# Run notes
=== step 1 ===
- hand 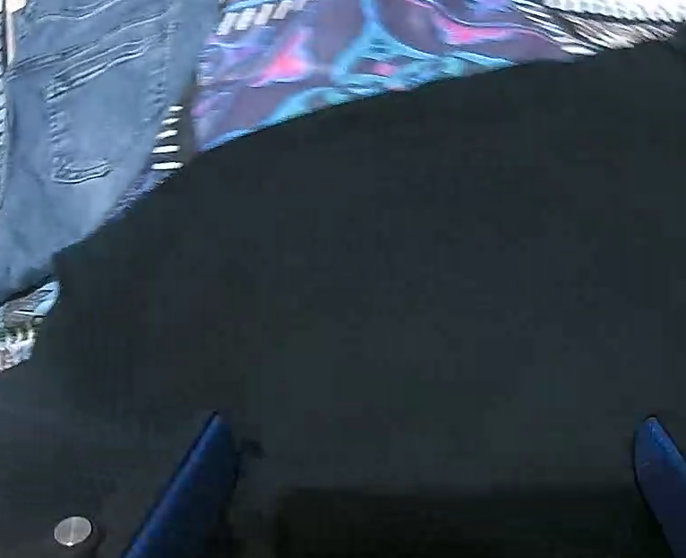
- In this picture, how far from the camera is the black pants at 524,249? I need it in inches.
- 5.4 inches
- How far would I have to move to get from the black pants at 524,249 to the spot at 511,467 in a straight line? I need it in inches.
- 2.2 inches
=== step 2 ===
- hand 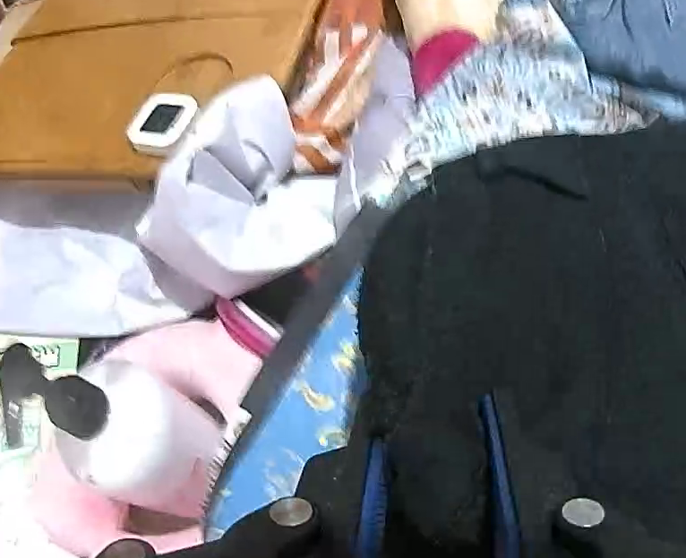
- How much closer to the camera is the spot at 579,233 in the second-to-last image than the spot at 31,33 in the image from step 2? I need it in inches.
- 12.6 inches
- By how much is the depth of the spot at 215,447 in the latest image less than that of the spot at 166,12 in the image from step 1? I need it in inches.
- 4.3 inches
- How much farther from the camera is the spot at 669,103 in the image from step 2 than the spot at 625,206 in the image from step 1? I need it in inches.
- 6.4 inches
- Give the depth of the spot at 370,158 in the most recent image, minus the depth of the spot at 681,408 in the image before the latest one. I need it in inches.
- 8.2 inches
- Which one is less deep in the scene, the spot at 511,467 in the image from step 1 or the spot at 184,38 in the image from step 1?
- the spot at 511,467 in the image from step 1
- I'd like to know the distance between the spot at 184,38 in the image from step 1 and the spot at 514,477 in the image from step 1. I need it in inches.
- 14.3 inches
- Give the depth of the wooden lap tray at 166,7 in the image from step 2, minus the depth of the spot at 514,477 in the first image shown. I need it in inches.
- 12.6 inches
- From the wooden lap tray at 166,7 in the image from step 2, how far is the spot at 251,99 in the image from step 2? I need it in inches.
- 7.8 inches
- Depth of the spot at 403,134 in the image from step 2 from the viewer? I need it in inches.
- 11.1 inches
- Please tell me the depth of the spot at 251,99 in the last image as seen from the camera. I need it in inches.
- 12.7 inches
